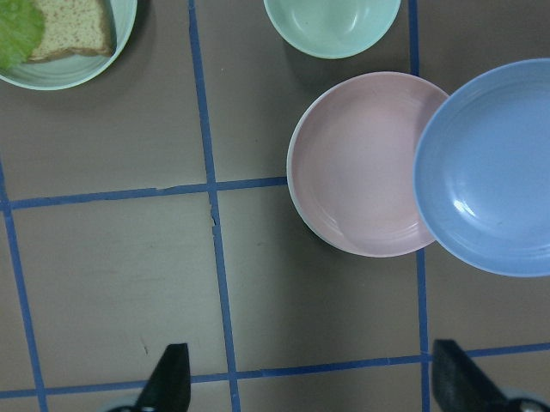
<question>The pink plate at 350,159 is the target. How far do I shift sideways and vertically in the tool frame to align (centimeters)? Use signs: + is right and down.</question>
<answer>+7.0, -7.9</answer>
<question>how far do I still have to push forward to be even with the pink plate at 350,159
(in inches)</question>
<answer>12.4</answer>
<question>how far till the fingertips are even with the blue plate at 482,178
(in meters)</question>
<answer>0.259</answer>
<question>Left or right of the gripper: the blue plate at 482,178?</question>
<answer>right</answer>
